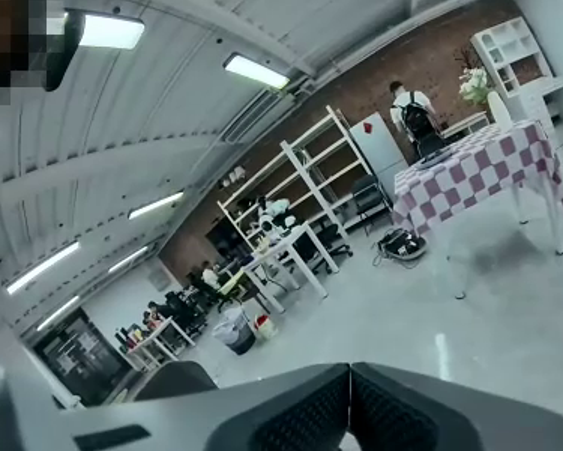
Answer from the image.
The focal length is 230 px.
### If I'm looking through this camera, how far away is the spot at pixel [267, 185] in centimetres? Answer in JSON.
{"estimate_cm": 509}

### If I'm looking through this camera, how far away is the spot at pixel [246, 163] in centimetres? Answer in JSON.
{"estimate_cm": 530}

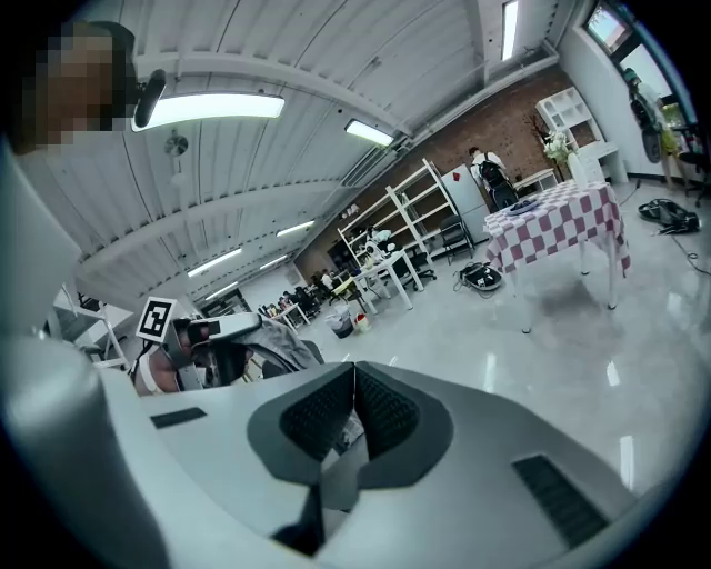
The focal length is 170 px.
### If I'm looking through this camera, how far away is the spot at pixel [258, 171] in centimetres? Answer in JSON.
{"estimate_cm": 217}

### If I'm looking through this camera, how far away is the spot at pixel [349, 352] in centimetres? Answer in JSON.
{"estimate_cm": 228}

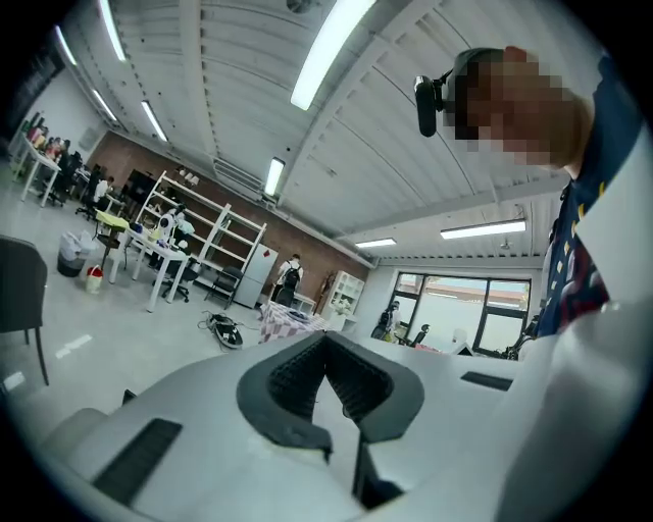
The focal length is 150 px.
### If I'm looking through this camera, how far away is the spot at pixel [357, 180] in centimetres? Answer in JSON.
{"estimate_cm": 244}

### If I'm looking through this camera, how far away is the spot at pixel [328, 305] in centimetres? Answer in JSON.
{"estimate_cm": 491}

